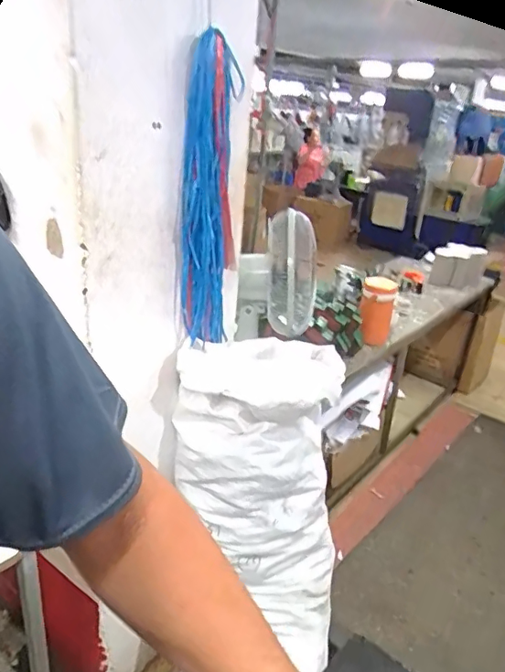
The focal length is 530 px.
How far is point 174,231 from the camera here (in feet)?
3.584

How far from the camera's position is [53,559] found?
4.450 feet

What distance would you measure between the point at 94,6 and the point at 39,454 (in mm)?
895

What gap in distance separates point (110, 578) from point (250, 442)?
0.801 meters

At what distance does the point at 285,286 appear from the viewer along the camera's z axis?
144.4 centimetres

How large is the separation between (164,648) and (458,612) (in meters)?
1.501

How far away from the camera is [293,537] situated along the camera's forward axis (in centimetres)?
122.6

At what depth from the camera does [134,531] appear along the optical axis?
0.374 meters

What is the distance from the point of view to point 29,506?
0.295 meters

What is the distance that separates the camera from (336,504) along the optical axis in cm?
211.5

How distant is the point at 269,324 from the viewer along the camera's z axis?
154.1cm

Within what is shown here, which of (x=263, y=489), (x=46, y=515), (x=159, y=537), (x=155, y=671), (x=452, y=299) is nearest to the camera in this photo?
(x=46, y=515)

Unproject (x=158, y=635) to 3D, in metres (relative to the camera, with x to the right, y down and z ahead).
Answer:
(-0.067, 0.214, 0.378)

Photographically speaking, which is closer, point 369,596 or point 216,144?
point 216,144

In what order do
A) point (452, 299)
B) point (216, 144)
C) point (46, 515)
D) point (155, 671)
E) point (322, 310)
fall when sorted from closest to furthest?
point (46, 515) < point (216, 144) < point (155, 671) < point (322, 310) < point (452, 299)

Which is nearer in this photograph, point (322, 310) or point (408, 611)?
point (408, 611)

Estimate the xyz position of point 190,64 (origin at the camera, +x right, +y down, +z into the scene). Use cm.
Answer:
(-11.9, -52.3, 100.8)

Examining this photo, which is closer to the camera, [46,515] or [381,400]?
[46,515]

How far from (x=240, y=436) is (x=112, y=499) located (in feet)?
2.821

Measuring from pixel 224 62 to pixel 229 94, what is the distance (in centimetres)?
5.8

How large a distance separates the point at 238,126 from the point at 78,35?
0.367 metres

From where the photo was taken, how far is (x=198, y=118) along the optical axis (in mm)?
1032

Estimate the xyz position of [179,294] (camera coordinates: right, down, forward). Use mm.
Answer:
(-162, -92, 1172)
